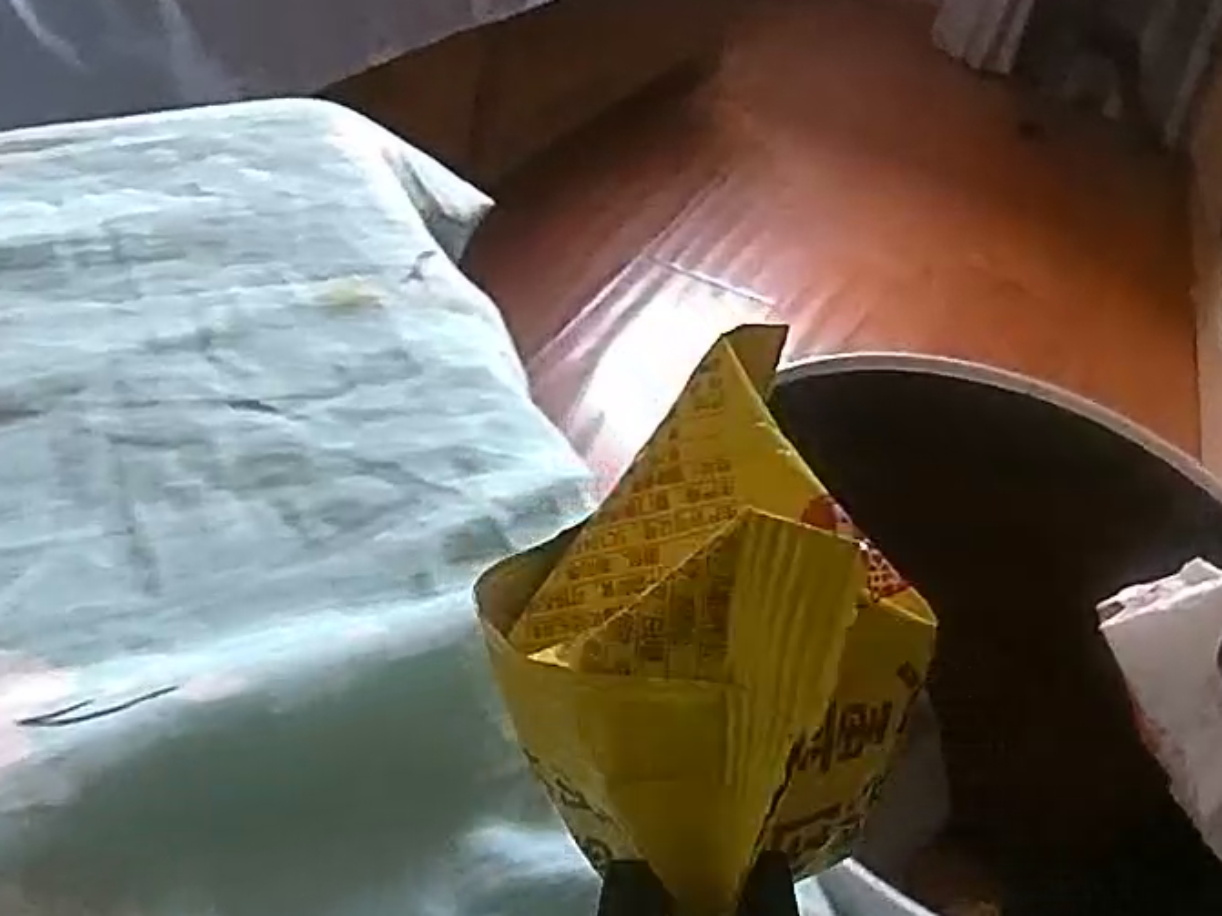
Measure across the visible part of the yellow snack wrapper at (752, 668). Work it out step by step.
Real size ≈ 4.2 cm
Opposite edges: (602, 502), (869, 798)
Apparent size = √((869 - 602)² + (798 - 502)²) = 399 px
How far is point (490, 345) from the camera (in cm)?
25.5
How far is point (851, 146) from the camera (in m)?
1.602
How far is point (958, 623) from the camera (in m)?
0.378
